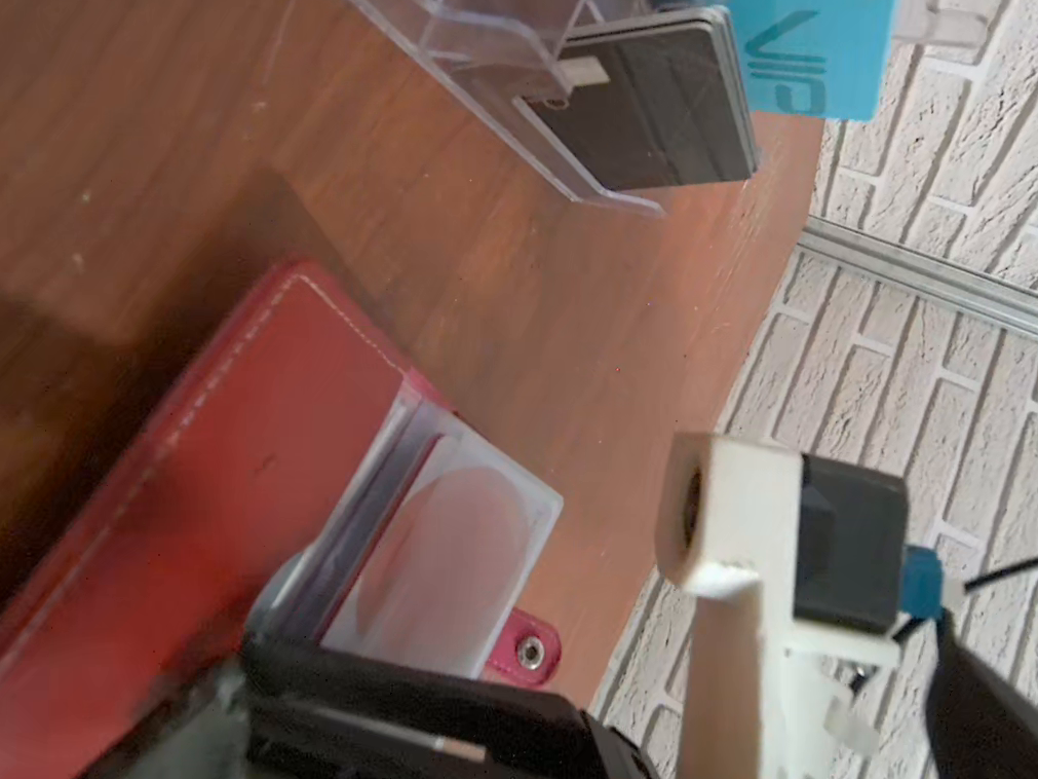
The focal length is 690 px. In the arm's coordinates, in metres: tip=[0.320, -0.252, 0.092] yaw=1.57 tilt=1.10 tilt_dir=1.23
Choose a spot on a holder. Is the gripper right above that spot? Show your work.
Holder: at (221, 482)
Spot straight below the gripper: (236, 472)
Error right in the image ≈ -0.003 m
Error up in the image ≈ 0.001 m
Image right, in the arm's axes = (cos(yaw), sin(yaw)) = (cos(1.57), sin(1.57)) = (0.001, 1.000)
Image up, in the arm's axes = (-sin(yaw), cos(yaw)) = (-1.000, 0.001)
Move = error right × image right + error up × image up = -0.003 × (0.001, 1.000) + 0.001 × (-1.000, 0.001) = (-0.001, -0.003) m
Goal = tip + move = (0.320, -0.252) + (-0.001, -0.003) = (0.319, -0.255) m
Distance to move = √((-0.001)² + (-0.003)²) = 0.003 m
Lined up (within 0.02 m)? 0.003 < 0.02, so yes
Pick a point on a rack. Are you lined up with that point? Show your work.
Rack: at (474, 41)
Spot straight below the gripper: (236, 472)
Error right in the image ≈ 0.070 m
Error up in the image ≈ 0.044 m
Image right, in the arm's axes = (cos(yaw), sin(yaw)) = (cos(1.57), sin(1.57)) = (0.001, 1.000)
Image up, in the arm's axes = (-sin(yaw), cos(yaw)) = (-1.000, 0.001)
Move = error right × image right + error up × image up = 0.070 × (0.001, 1.000) + 0.044 × (-1.000, 0.001) = (-0.044, 0.070) m
Goal = tip + move = (0.320, -0.252) + (-0.044, 0.070) = (0.276, -0.182) m
Distance to move = √((-0.044)² + 0.070²) = 0.083 m
Lined up (within 0.02 m)? 0.083 ≥ 0.02, so no
